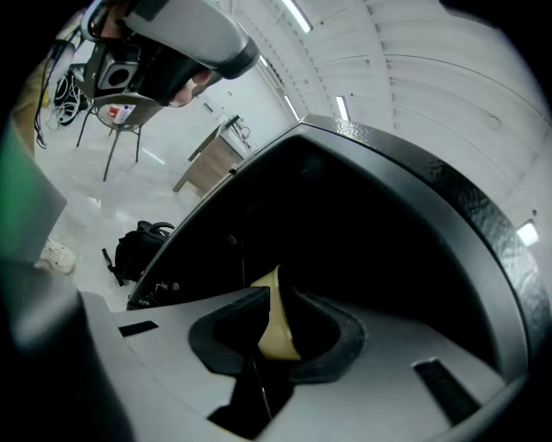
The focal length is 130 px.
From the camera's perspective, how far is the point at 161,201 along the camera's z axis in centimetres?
94.4

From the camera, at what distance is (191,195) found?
1.307 meters

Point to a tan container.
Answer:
(274, 326)

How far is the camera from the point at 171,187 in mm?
1093
